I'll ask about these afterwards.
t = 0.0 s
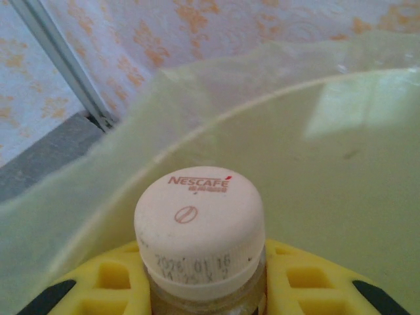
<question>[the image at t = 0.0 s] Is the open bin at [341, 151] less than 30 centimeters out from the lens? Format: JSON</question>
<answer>{"result": true}</answer>
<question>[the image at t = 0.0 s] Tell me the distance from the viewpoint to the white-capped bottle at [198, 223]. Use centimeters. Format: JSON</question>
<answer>{"result_cm": 6.0}</answer>
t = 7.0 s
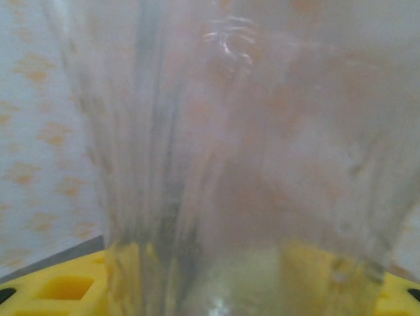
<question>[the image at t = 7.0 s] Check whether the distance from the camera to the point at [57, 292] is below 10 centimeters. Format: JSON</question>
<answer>{"result": true}</answer>
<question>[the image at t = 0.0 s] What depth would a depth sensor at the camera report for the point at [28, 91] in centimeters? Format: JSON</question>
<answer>{"result_cm": 46.3}</answer>
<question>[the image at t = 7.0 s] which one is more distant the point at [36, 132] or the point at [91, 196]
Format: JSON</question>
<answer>{"result": "point at [91, 196]"}</answer>
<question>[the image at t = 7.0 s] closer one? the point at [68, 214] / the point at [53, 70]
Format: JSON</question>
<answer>{"result": "point at [53, 70]"}</answer>
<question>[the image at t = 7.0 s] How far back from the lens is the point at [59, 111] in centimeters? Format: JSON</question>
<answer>{"result_cm": 52.0}</answer>
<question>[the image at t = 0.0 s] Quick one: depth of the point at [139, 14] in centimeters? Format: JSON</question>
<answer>{"result_cm": 25.0}</answer>
